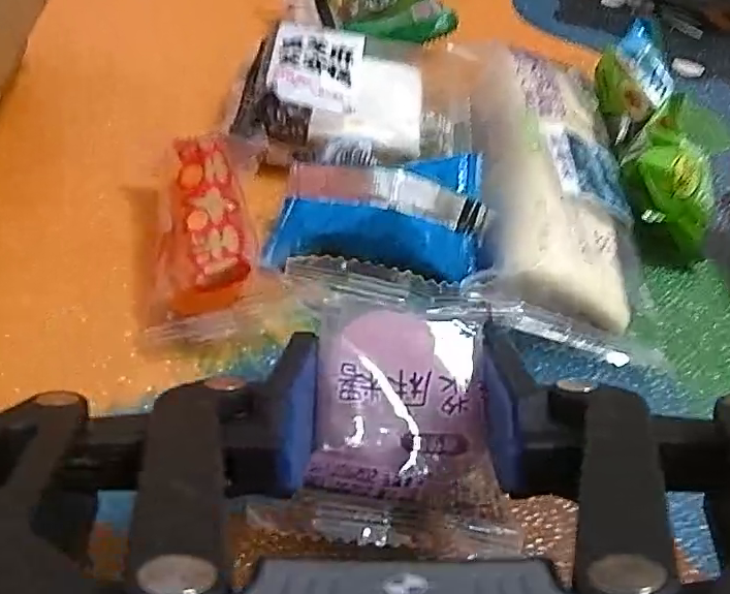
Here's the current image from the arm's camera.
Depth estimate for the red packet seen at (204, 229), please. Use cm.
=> about 19.5 centimeters
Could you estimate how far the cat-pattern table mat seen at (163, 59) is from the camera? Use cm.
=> about 28.0 centimeters
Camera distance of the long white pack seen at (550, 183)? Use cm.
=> about 21.3 centimeters
